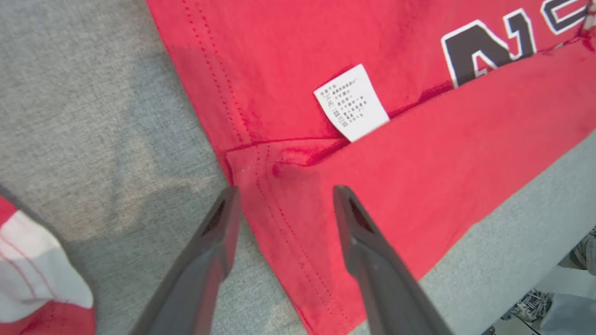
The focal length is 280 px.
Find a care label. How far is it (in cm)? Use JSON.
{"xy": [347, 98], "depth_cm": 13.2}
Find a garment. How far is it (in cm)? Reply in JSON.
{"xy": [275, 20], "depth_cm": 11.9}
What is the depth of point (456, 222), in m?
0.173
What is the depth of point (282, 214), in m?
0.131
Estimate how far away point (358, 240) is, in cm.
8.0
